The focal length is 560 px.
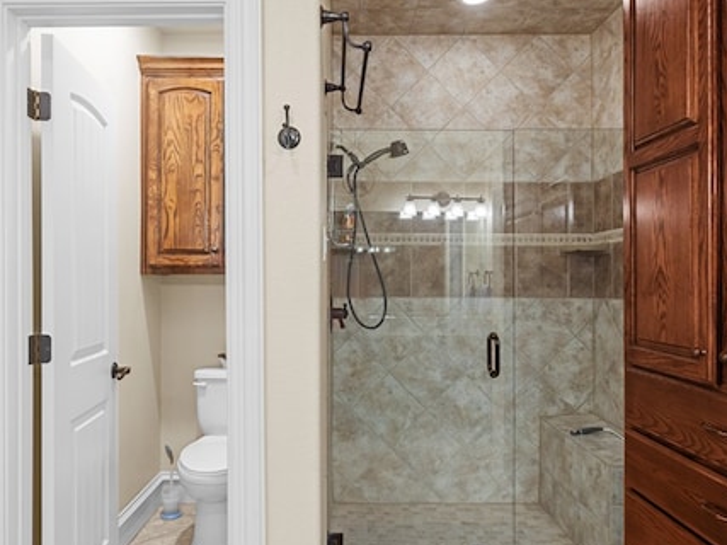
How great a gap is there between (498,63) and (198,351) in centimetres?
242

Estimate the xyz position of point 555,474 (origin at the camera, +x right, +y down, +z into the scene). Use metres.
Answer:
(0.93, 0.98, 2.70)

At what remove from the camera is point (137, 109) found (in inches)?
117

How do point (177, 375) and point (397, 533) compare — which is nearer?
point (397, 533)

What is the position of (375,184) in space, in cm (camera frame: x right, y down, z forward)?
(6, -43, 275)

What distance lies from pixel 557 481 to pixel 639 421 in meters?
0.99

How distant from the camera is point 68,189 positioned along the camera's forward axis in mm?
1812

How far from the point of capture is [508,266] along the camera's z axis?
2831mm

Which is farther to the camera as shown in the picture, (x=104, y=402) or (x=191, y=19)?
(x=104, y=402)

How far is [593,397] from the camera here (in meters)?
3.01

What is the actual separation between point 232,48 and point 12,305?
3.06 ft

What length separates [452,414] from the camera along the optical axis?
9.12ft

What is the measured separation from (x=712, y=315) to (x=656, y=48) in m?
0.81

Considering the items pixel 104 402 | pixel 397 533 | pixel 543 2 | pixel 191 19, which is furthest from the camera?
pixel 543 2

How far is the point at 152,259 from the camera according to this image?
296 cm

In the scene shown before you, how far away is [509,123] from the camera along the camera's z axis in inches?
130

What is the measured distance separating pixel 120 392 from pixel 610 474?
224cm

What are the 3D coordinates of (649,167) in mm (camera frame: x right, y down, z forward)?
(874, -318, 1759)

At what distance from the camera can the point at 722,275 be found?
1443mm

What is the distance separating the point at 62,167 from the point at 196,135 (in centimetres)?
129

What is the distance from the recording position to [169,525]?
284 cm

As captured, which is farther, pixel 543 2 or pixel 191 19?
pixel 543 2

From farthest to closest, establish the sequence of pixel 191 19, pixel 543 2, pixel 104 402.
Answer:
pixel 543 2
pixel 104 402
pixel 191 19
